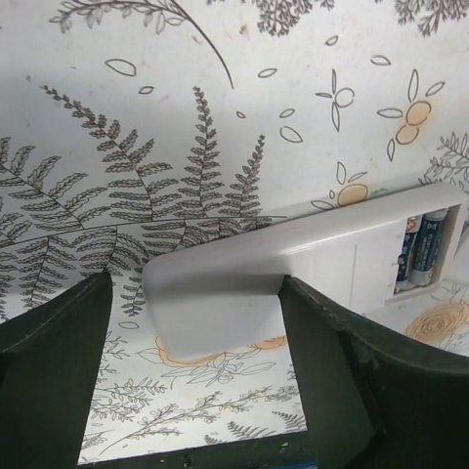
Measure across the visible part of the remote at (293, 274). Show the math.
Real size ~ 13.1 cm
Opposite edges: (150, 314), (460, 229)
Size in pixels = sqrt((460 - 150)**2 + (314 - 229)**2) = 321 px
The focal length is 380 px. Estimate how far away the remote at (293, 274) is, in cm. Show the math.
Distance from the camera = focal length * real size / size in pixels = 380 * 13.1 / 321 = 15.5 cm
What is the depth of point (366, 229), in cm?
14.4
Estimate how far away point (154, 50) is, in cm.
10.7
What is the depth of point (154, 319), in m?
0.149
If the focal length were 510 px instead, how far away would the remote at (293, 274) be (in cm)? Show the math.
Distance from the camera = focal length * real size / size in pixels = 510 * 13.1 / 321 = 20.8 cm
